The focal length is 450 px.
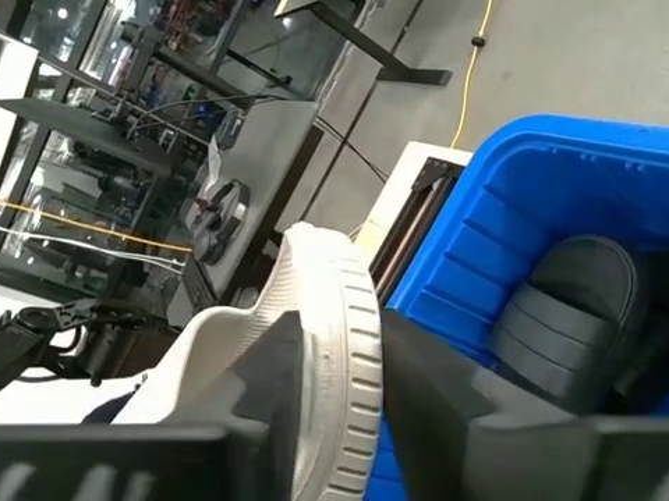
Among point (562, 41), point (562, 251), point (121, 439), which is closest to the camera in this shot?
point (121, 439)

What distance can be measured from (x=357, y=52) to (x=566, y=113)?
2122mm

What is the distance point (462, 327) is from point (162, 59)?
1.177 metres

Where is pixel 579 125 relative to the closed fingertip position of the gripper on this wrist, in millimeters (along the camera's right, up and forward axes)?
(163, 104, 210)

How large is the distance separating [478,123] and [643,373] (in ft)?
6.235

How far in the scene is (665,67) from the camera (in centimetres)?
150.3

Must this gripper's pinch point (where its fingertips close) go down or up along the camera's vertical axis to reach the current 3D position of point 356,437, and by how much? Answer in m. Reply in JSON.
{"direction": "down", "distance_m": 0.021}

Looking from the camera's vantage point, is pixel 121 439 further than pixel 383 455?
No

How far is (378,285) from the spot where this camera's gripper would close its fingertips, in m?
0.647

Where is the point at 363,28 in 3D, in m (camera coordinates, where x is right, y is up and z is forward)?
(0.216, 1.721, 3.524)

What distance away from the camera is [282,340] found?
0.086 meters

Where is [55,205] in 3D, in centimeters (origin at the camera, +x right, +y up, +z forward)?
(-202.2, 32.8, 312.4)

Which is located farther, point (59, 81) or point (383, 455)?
point (59, 81)

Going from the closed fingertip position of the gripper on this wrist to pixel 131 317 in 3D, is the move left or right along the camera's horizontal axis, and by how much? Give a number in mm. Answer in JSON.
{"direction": "left", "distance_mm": 223}

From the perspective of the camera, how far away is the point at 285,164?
0.964m

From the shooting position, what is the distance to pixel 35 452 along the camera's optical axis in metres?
0.034

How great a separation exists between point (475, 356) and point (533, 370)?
8.2 centimetres

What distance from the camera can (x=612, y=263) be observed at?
347 millimetres

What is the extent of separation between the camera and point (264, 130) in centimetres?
115.5

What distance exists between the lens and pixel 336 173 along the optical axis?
3.037 m

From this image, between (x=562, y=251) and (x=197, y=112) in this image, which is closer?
(x=562, y=251)

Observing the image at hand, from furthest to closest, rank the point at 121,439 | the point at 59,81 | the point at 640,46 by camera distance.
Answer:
the point at 59,81 > the point at 640,46 > the point at 121,439

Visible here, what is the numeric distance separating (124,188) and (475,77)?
252.4cm

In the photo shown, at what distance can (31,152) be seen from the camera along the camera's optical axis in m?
3.009

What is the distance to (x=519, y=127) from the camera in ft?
1.185

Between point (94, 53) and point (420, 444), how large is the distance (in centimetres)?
382.0

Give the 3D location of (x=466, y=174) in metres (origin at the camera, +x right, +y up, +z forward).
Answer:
(0.110, 0.064, 0.390)
